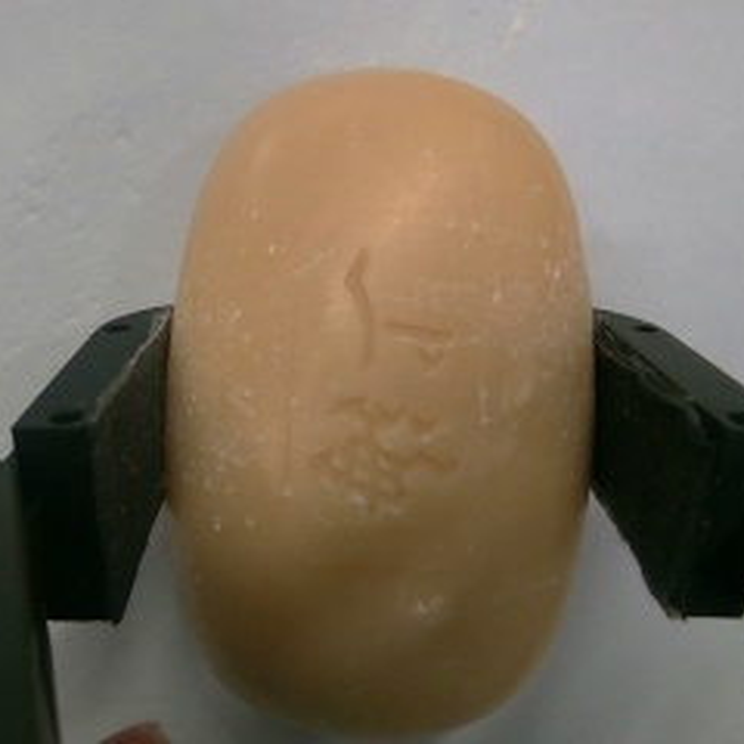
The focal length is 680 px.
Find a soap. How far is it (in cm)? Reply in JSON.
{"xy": [379, 364], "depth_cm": 7.5}
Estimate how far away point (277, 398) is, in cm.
7.5
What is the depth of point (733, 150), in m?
0.117
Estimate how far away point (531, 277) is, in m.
0.080
